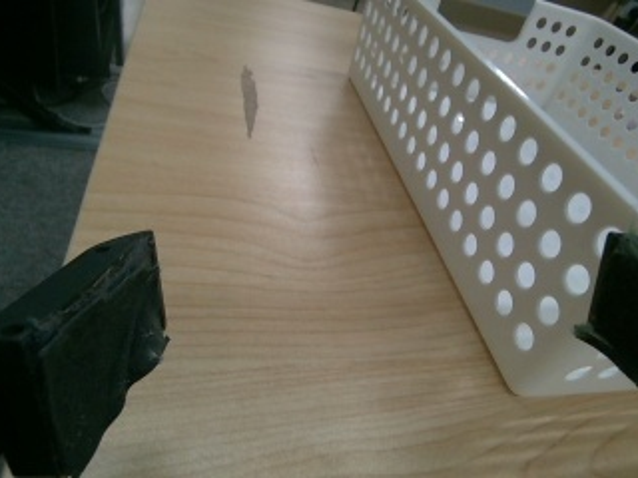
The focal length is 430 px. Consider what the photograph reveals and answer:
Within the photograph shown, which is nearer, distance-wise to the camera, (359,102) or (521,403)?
(521,403)

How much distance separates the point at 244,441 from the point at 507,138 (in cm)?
13.4

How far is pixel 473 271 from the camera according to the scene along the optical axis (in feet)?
0.579

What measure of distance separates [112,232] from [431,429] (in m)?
0.133

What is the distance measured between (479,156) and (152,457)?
15.3 cm

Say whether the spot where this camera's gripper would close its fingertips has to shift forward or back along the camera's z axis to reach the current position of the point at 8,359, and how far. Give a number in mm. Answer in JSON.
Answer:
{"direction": "back", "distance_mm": 57}

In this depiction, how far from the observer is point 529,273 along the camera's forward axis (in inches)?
5.75

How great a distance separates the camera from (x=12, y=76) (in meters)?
1.159

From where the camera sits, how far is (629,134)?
30.9cm

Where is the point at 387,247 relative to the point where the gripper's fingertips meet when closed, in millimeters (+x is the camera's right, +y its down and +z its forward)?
(19, 2, 87)

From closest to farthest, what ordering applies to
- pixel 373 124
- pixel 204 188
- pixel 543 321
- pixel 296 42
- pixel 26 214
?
pixel 543 321 → pixel 204 188 → pixel 373 124 → pixel 296 42 → pixel 26 214

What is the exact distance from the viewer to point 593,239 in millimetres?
107

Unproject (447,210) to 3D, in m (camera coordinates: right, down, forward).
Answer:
(0.059, -0.013, 0.196)

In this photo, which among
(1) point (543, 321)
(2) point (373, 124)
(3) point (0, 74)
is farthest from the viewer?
(3) point (0, 74)

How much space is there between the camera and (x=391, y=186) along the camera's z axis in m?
0.237

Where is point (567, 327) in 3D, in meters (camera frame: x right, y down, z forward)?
(0.075, 0.027, 0.129)

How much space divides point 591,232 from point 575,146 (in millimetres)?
31

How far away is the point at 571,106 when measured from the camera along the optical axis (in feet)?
1.171

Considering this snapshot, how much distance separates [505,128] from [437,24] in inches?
3.05

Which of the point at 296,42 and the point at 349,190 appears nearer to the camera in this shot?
the point at 349,190

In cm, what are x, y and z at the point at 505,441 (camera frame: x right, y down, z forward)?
(6.2, 6.7, 14.1)

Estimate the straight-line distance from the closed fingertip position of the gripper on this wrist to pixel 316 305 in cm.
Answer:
5.8

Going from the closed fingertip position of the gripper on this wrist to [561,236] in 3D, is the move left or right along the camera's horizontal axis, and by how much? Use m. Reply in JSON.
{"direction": "right", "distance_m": 0.062}

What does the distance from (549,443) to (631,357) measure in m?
0.082

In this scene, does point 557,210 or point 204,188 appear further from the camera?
point 204,188

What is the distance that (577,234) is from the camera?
0.415ft

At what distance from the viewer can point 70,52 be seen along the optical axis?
3.900ft
